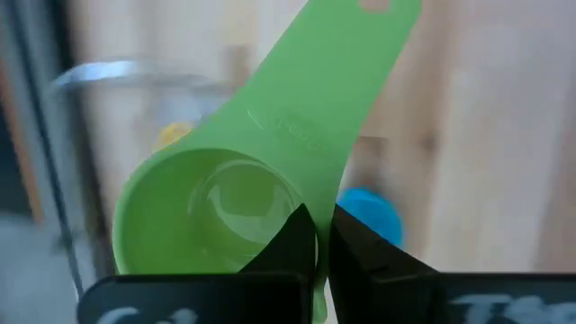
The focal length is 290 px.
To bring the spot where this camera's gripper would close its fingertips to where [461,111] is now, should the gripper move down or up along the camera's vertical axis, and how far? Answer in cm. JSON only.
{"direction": "up", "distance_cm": 6.4}

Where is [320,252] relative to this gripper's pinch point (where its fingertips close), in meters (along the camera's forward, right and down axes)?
(-0.017, 0.000, 0.009)

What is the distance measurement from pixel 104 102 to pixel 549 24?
432 mm

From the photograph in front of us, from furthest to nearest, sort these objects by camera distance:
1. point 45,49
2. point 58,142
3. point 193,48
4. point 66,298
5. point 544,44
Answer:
point 66,298
point 58,142
point 45,49
point 193,48
point 544,44

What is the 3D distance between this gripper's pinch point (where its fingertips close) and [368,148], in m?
0.175

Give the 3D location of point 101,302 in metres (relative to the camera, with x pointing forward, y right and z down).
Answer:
(0.036, -0.024, 0.017)

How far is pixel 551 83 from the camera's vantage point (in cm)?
21.9

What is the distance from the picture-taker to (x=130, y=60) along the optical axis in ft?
1.049

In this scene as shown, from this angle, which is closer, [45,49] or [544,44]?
[544,44]

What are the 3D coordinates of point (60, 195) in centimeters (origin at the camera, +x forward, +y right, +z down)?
(38.8, -30.9, 4.1)

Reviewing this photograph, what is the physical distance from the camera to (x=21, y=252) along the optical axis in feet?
1.465

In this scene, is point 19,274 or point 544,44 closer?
point 544,44

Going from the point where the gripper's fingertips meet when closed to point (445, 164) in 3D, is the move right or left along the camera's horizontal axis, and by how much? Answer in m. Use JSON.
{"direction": "right", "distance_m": 0.126}

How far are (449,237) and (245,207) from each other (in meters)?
0.218

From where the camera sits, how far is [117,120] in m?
0.345

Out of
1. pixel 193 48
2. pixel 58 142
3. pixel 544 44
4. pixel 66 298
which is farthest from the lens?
pixel 66 298

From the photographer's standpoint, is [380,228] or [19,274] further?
[19,274]

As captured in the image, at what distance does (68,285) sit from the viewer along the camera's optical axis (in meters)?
0.434

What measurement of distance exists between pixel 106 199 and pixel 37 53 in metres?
0.188

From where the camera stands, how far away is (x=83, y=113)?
35.8cm

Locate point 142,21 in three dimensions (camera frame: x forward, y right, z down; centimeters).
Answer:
(30.4, -15.6, -15.2)

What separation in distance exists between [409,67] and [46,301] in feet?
2.004

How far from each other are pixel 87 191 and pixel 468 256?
1.465ft

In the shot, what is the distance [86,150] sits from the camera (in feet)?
1.207

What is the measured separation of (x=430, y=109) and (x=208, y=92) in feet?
0.701

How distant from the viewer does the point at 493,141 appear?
23.9cm

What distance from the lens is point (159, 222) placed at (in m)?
0.122
